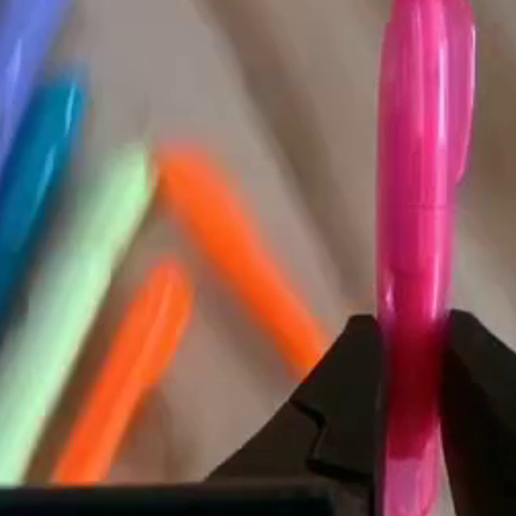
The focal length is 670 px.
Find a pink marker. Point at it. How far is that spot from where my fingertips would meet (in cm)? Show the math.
Where the fingertips would meet: at (417, 343), depth ≈ 10.9 cm
Pink marker: at (428, 52), depth ≈ 9.9 cm
Forward = object depth - fingertip depth = 9.9 - 10.9 = -1.0 cm
Right of the fingertips ≈ 0.1 cm
Down from the fingertips ≈ -4.5 cm
Straight-line distance = √(forward² + right² + down²) = √((-1.0)² + 0.1² + (-4.5)²) = 4.6 cm
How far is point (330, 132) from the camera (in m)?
0.20
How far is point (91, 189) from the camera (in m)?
0.17
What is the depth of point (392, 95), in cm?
10.0
